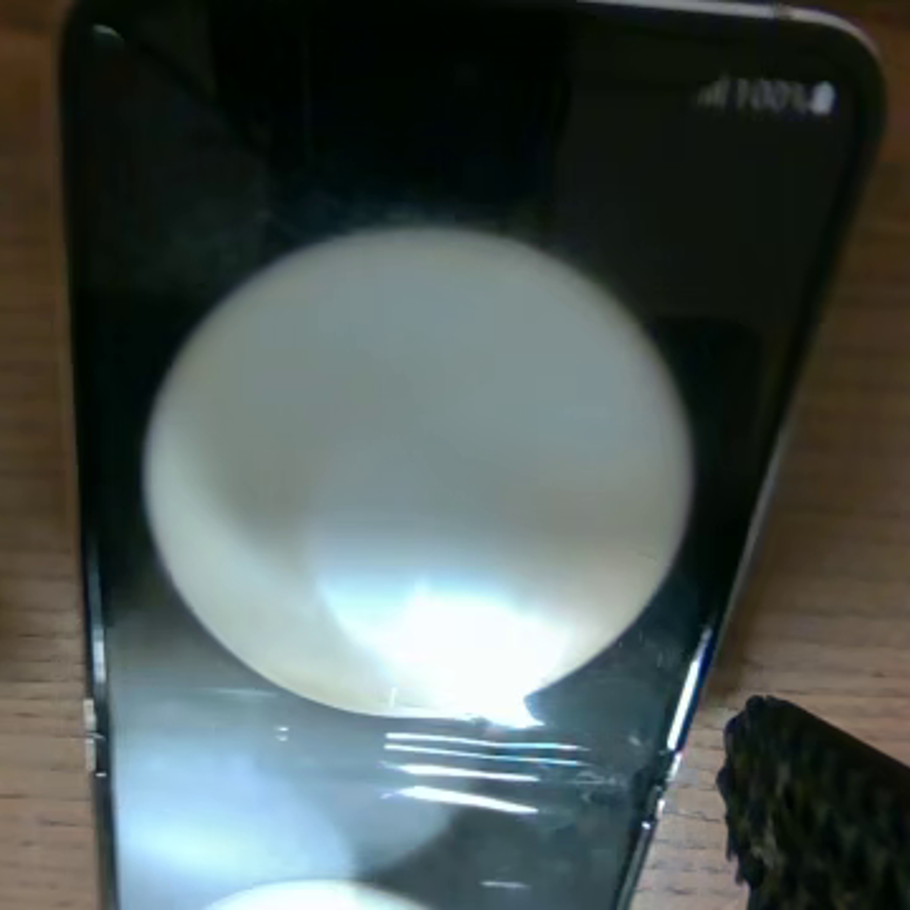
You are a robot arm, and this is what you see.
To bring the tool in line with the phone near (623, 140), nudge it right.
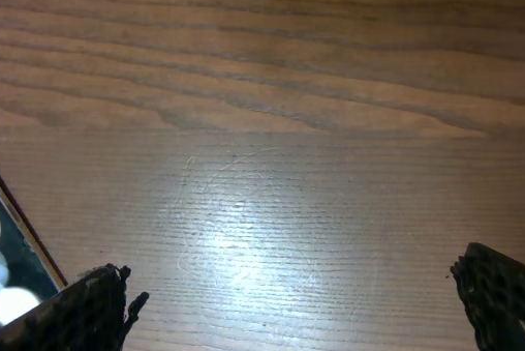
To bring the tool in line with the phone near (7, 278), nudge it left.
